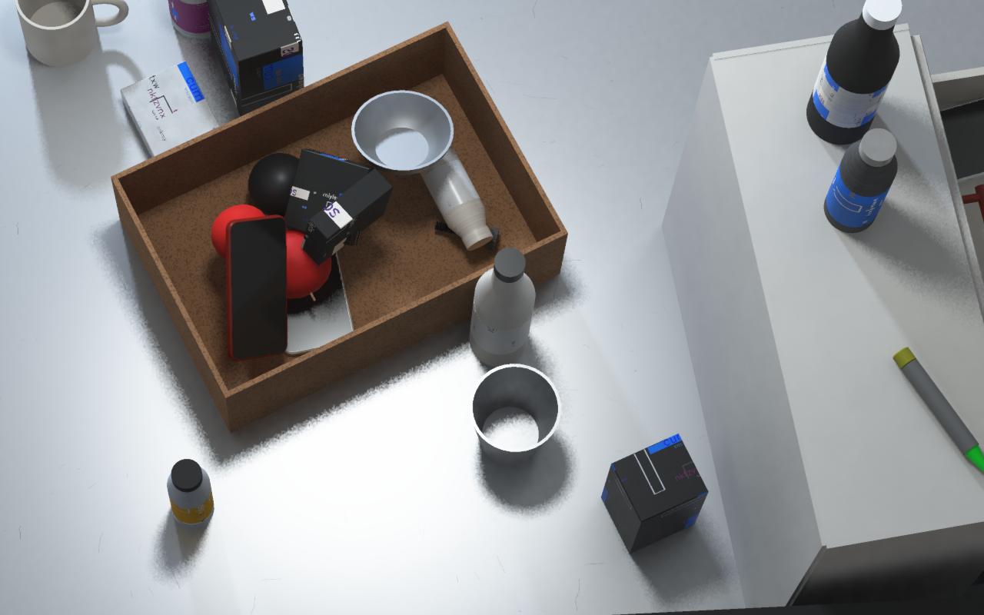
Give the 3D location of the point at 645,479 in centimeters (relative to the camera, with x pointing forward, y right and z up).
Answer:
(280.2, 14.9, -16.7)

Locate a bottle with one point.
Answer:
(862, 181)

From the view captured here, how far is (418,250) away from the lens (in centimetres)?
299.9

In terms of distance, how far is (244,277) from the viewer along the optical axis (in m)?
2.87

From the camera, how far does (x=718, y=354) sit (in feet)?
9.24

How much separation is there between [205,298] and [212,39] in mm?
286

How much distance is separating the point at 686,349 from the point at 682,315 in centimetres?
3.6

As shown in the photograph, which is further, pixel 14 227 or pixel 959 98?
pixel 14 227

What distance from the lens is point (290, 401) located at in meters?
2.93

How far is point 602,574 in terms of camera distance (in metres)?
2.90

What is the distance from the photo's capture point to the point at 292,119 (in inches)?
117.03

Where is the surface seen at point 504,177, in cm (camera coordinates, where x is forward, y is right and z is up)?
(301.3, 1.3, 13.5)

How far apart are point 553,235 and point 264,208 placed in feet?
1.00

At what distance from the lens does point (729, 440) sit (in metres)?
2.83

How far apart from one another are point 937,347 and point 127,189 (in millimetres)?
866

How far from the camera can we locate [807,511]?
2.51 meters

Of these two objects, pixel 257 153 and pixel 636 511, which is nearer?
pixel 636 511
